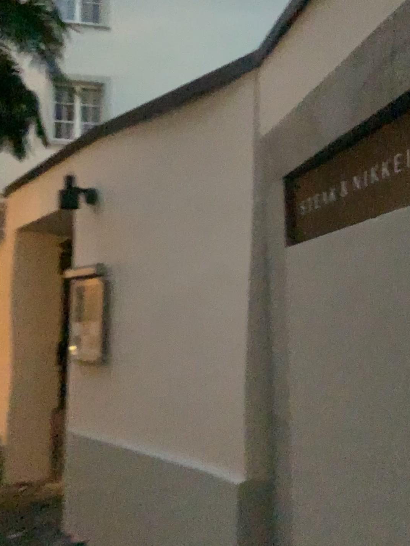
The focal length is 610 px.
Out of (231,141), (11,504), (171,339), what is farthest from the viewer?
(11,504)

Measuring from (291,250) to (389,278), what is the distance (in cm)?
75

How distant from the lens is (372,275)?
5.62ft

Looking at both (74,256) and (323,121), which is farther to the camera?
(74,256)

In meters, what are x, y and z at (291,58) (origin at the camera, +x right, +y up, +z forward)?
(0.34, 0.84, 2.36)

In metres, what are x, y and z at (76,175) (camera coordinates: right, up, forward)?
(-0.86, 0.66, 4.13)

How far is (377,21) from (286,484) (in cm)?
169

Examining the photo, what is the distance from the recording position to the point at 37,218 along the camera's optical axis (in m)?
4.91

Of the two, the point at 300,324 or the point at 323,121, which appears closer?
the point at 323,121

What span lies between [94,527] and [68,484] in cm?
40

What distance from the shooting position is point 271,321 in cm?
260

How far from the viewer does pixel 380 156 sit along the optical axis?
70.0 inches

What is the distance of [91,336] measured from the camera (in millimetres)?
3689

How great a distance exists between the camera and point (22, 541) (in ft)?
12.3

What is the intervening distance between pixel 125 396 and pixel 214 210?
1178 millimetres

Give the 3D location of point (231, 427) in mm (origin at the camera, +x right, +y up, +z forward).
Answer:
(116, -669, 2684)

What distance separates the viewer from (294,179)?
2.39m

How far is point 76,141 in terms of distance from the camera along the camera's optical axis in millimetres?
4070

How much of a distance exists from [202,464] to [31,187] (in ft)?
9.65

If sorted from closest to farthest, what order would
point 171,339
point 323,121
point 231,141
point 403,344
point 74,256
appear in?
point 403,344 → point 323,121 → point 231,141 → point 171,339 → point 74,256

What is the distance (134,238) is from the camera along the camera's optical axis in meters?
3.48

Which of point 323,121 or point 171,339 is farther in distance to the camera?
point 171,339

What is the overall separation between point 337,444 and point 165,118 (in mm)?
2064
